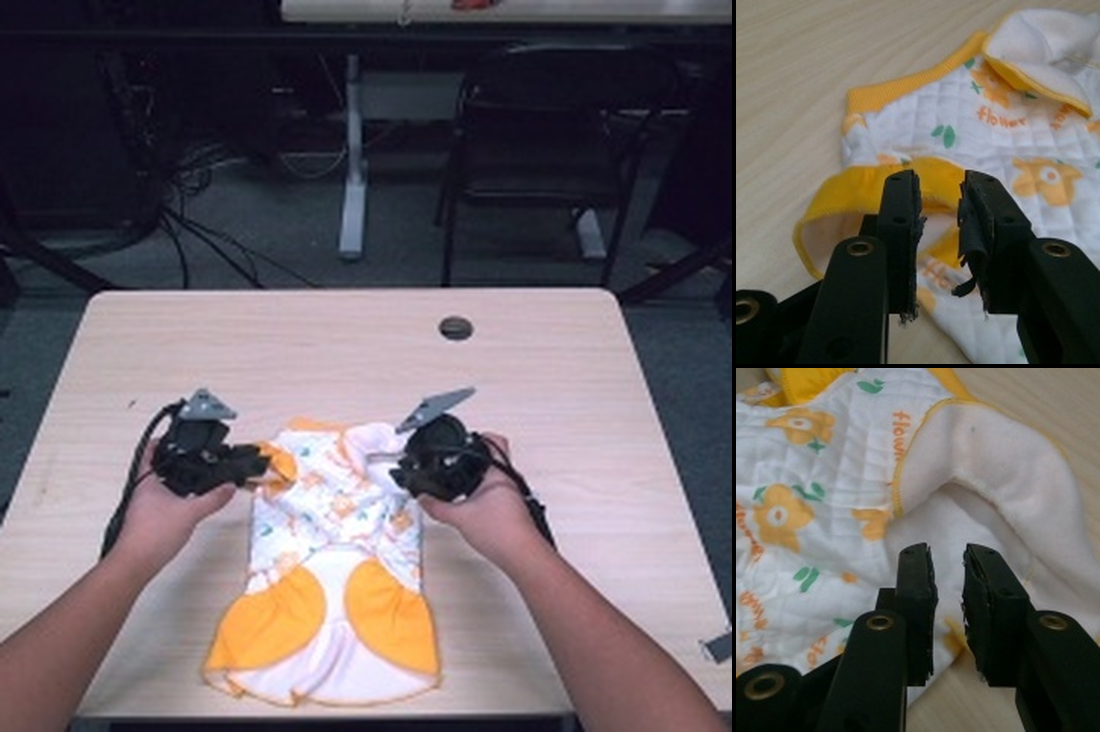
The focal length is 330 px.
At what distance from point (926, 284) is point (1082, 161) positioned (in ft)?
0.328

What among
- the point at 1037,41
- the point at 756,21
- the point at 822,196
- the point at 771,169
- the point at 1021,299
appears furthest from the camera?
the point at 756,21

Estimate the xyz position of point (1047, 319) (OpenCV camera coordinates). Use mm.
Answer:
(24, 26, 62)

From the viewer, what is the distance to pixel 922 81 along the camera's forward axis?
7.42 inches

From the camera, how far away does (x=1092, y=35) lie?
0.213 meters

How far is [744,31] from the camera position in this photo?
21.6 cm

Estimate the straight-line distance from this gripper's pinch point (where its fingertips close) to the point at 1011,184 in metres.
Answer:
0.048

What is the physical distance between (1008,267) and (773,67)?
0.192m

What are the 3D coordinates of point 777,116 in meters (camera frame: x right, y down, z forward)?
(-0.081, -0.038, 0.188)

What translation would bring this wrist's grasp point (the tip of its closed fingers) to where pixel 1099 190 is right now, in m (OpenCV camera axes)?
(0.070, -0.004, 0.029)

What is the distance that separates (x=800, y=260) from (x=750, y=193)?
0.147ft

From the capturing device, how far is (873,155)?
164 mm

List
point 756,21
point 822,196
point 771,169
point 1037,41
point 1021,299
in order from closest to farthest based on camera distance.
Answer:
point 1021,299, point 822,196, point 771,169, point 1037,41, point 756,21

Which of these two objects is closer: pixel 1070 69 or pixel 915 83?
pixel 915 83

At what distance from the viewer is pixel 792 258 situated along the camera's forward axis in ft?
0.501

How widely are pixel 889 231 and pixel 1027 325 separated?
38 millimetres

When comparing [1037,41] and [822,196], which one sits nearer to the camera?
[822,196]

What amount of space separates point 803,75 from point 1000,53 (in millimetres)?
119

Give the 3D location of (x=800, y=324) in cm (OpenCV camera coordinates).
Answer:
(-2.3, 2.8, 6.4)

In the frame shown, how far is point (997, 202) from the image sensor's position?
8.6 centimetres

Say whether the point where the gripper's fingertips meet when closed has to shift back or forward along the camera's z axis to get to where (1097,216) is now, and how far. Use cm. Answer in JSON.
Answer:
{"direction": "forward", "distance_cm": 2.4}

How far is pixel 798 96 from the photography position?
19.6 cm

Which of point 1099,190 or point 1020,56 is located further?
point 1020,56

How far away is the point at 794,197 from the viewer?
0.546 ft

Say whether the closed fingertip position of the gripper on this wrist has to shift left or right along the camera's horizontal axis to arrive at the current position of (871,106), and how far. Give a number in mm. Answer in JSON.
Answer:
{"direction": "left", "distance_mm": 33}

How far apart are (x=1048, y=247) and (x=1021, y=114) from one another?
0.122 meters

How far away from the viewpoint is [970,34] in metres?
0.238
